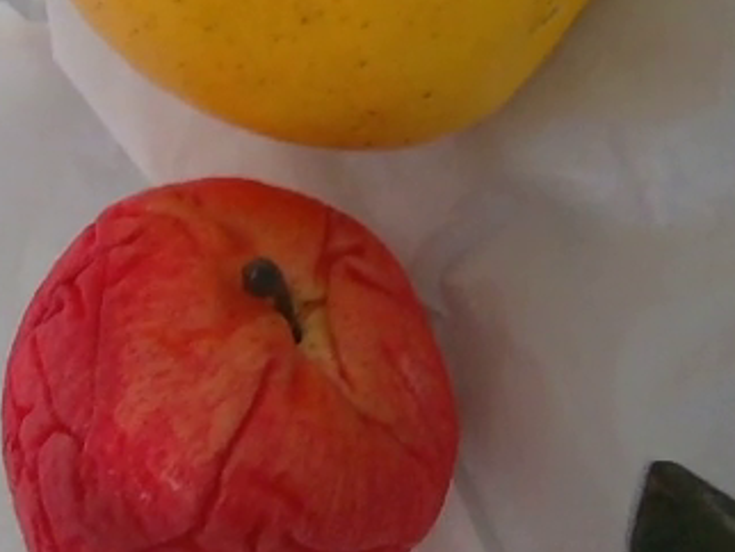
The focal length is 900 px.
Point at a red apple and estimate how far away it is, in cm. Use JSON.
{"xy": [224, 404], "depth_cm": 10.0}
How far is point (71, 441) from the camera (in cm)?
10.8
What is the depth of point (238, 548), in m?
0.10
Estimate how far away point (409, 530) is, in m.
0.11
